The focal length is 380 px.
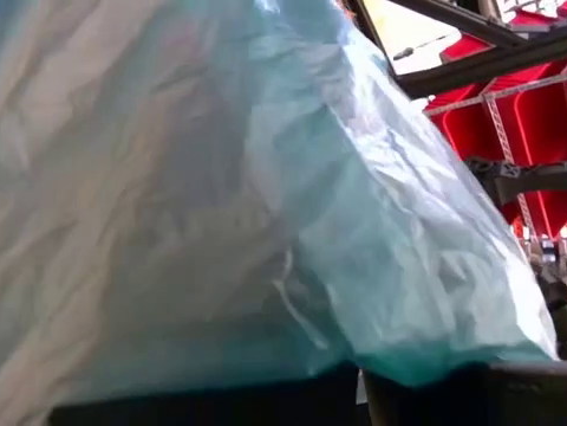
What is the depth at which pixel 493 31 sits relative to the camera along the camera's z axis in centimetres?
51.1

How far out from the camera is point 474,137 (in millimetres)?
2132

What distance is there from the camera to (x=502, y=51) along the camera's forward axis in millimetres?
524

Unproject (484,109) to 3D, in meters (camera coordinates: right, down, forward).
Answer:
(1.116, -0.574, 2.020)

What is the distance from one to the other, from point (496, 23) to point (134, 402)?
633 mm

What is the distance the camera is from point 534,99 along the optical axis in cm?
184.7

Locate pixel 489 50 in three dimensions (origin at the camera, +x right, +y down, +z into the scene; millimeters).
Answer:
(306, -241, 539)

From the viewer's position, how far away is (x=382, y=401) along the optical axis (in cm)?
6.9

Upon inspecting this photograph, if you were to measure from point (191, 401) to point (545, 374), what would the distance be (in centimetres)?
3.3

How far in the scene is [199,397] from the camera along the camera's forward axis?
0.118ft

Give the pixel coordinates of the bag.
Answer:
(235,202)

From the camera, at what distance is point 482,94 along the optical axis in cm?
190.4

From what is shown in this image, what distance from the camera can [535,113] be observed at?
1886 mm
